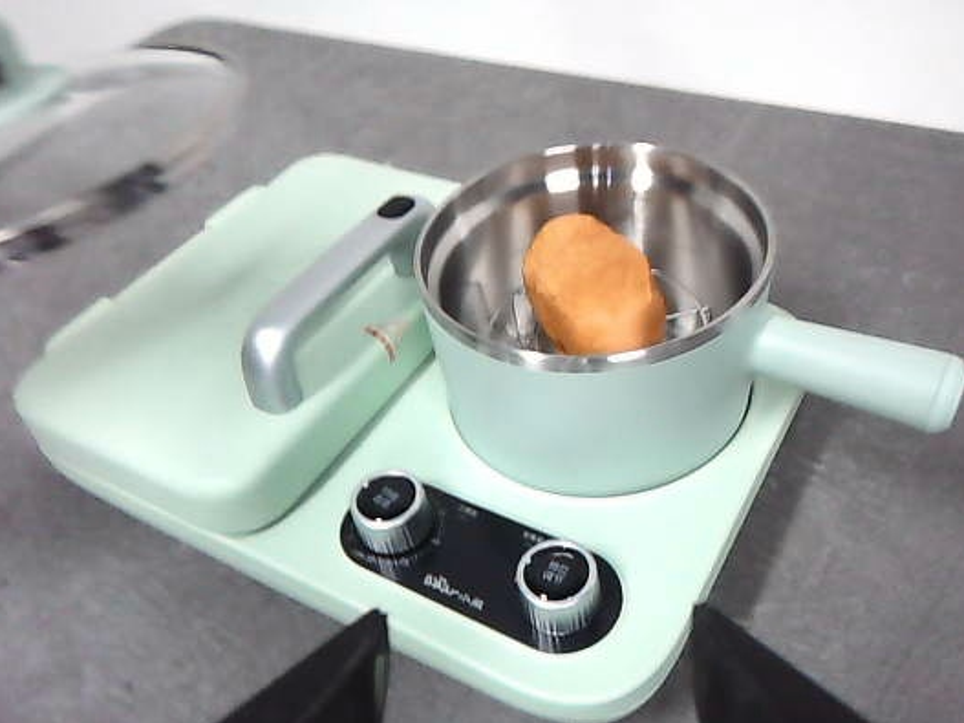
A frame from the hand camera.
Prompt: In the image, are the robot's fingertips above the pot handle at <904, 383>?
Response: no

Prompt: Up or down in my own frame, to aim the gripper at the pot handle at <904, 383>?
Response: down

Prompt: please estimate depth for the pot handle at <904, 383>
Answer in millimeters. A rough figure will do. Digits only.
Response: 322

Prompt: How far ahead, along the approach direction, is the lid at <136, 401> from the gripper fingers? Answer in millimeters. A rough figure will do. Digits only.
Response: 273

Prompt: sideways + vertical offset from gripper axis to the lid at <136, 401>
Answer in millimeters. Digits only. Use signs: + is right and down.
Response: (-191, 56)

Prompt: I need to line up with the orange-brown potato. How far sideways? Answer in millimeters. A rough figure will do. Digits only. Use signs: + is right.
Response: 27

